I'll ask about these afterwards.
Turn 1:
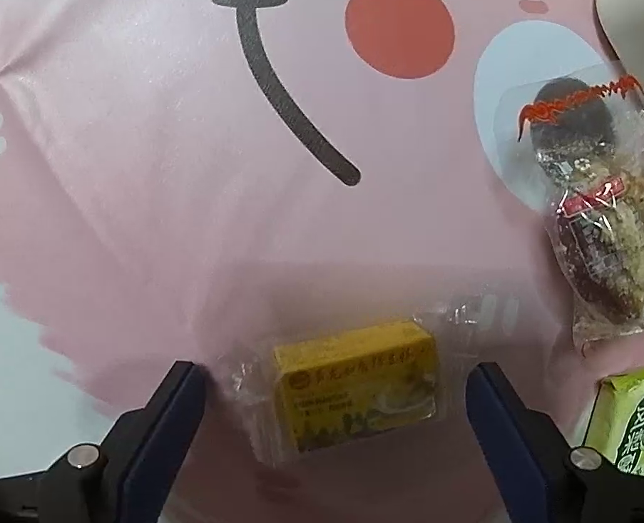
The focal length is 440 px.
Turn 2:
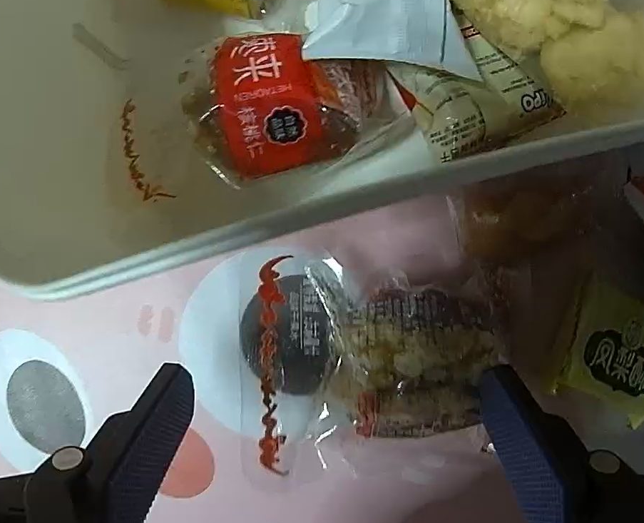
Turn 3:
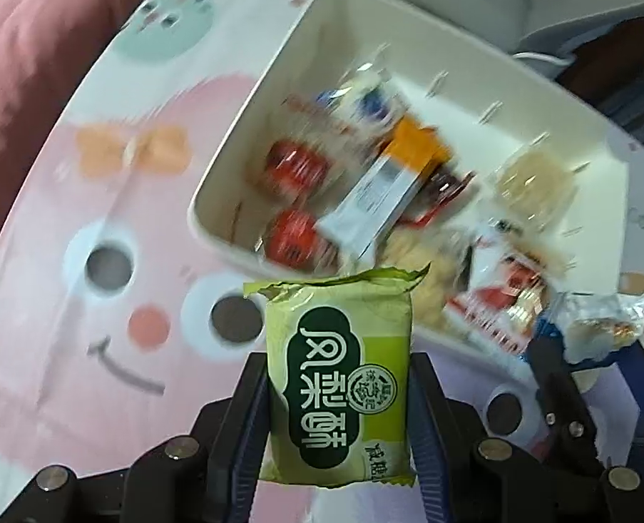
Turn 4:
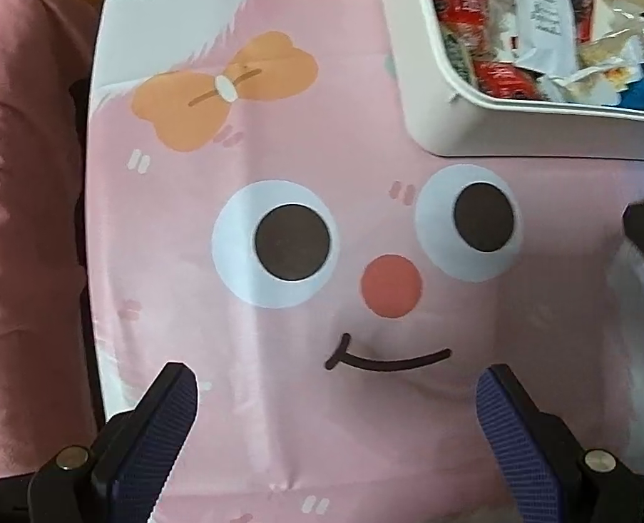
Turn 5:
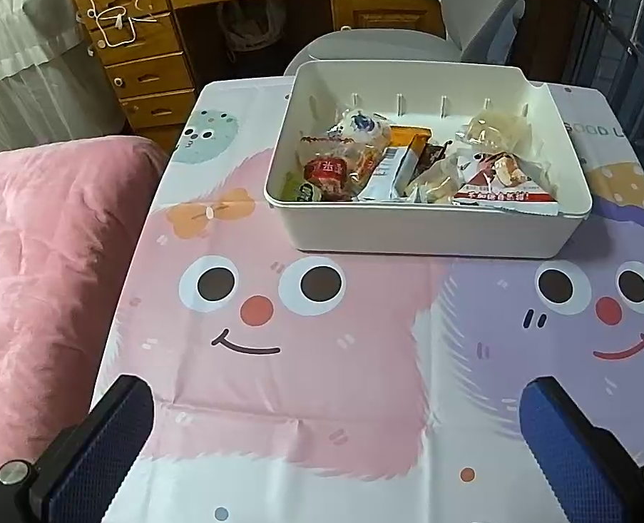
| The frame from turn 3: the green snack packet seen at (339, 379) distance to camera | 10.2 cm |
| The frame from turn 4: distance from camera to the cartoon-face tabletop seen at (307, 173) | 23.7 cm |
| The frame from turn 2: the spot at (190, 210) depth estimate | 12.3 cm |
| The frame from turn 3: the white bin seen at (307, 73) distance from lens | 36.8 cm |
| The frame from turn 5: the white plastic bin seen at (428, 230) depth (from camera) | 39.9 cm |
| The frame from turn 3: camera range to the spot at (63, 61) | 52.6 cm |
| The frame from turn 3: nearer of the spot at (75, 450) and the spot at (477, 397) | the spot at (75, 450) |
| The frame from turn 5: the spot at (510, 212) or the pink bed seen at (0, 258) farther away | the pink bed seen at (0, 258) |
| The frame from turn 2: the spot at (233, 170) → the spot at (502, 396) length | 9.4 cm |
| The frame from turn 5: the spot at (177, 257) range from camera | 47.9 cm |
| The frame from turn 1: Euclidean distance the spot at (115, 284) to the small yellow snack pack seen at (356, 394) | 6.8 cm |
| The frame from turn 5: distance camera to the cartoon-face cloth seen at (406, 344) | 39.5 cm |
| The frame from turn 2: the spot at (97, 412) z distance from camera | 14.5 cm |
